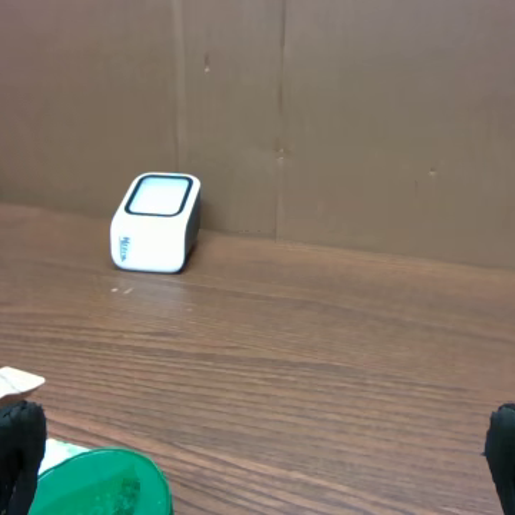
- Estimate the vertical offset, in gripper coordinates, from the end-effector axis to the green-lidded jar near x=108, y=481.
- 10.0 cm down
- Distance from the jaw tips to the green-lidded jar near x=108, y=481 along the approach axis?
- 6.8 cm
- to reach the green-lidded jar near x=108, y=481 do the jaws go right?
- no
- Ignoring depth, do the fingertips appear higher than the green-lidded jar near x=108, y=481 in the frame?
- yes
